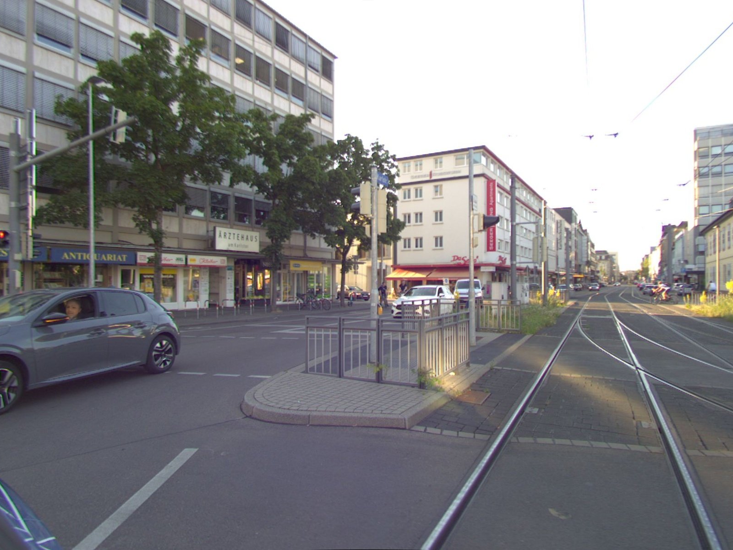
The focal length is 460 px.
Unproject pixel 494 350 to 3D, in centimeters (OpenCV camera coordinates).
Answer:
(290, 167, 1036)

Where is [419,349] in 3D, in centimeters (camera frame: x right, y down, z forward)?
(121, 166, 1041)

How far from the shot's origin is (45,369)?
19.1 ft

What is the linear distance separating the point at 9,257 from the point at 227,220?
1230 cm

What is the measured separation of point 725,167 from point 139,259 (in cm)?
9016

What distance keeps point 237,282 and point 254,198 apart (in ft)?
17.8

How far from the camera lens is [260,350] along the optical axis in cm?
1095

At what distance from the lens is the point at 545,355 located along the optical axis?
9.94m

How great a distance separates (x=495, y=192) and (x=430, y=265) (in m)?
10.4

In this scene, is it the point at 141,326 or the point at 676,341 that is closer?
the point at 141,326

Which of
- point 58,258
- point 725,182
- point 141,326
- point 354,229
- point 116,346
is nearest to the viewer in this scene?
point 116,346

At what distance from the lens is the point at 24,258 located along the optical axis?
48.0 feet

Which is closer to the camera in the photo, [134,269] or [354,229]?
[134,269]

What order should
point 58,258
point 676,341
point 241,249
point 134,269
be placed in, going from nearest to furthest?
point 676,341 < point 58,258 < point 134,269 < point 241,249

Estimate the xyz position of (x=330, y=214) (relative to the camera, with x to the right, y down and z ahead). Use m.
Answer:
(-2.06, -3.31, 25.81)

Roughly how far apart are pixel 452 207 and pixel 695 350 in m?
40.8

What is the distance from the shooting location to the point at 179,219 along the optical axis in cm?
2486

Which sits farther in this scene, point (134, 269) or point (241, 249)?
point (241, 249)

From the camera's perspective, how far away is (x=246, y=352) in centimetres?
1083

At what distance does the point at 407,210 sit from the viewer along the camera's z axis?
174 ft

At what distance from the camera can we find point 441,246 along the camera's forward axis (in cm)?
5147

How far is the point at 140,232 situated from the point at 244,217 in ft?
52.9

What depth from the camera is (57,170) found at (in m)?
17.6
